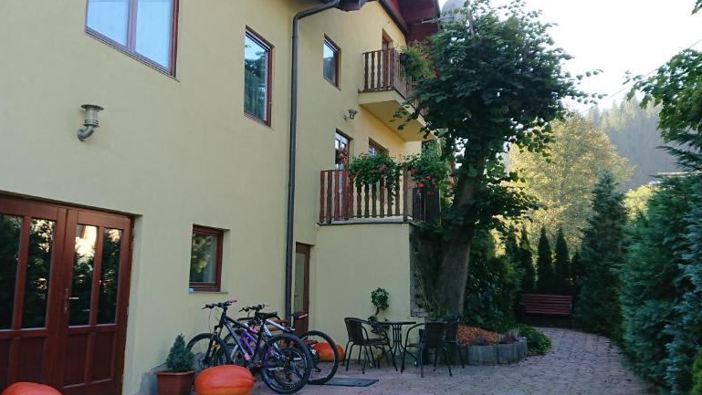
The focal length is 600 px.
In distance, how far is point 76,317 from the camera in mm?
6120

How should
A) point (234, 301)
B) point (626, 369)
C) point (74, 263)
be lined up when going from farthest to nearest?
point (626, 369) → point (234, 301) → point (74, 263)

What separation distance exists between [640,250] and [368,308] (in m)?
4.62

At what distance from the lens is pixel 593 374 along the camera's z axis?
9.27m

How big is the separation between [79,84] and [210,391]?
3519 millimetres

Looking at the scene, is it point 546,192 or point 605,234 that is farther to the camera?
point 546,192

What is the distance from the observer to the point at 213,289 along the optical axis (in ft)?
27.1

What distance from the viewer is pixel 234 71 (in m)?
8.79

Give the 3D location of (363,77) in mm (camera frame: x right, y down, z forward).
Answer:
(288, -2731, 13802)

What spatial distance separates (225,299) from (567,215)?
2992 centimetres

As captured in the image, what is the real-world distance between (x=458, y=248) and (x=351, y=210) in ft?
7.95

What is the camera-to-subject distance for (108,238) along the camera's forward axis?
649 cm

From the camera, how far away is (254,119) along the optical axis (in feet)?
30.4

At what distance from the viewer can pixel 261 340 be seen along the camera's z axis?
738 cm

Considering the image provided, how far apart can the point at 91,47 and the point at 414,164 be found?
6124mm

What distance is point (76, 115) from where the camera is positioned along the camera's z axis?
5.95m

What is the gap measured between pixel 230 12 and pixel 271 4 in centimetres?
140

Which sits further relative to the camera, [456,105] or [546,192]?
[546,192]

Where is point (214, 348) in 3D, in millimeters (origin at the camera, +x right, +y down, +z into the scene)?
(-1719, 1901, 7491)

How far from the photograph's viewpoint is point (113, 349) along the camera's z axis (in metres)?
6.55

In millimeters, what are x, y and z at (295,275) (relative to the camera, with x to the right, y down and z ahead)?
(-977, 1359, 10496)

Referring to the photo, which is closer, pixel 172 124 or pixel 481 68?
pixel 172 124

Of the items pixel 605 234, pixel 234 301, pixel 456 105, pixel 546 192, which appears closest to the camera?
pixel 234 301
